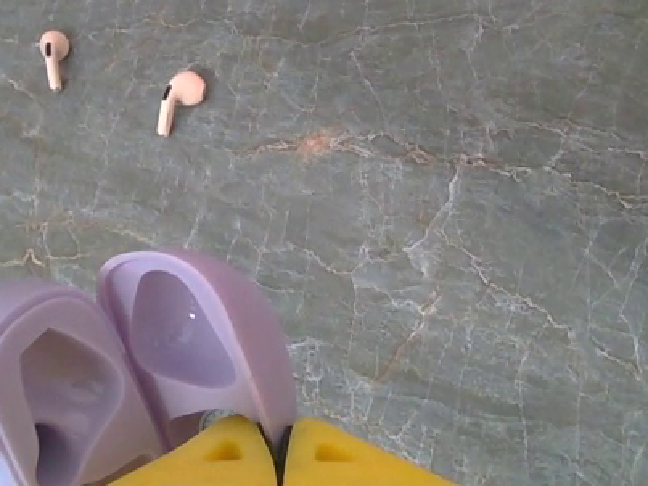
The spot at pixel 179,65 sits 30 cm from the camera.
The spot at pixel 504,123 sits 25 cm from the camera.
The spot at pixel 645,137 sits 24 cm from the camera.
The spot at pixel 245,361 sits 8 cm from the camera.
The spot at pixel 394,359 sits 24 cm from the camera.
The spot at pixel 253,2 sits 30 cm from the camera.
